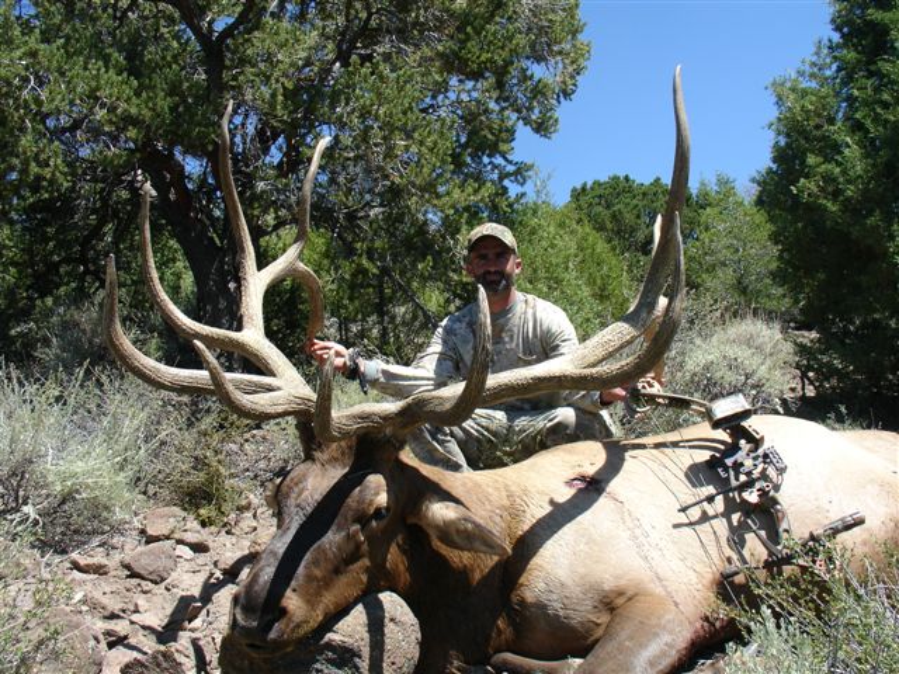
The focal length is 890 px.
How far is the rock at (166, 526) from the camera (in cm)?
546.1
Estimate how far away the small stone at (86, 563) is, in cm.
488.3
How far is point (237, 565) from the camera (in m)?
5.020
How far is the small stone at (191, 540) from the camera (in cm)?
529.7
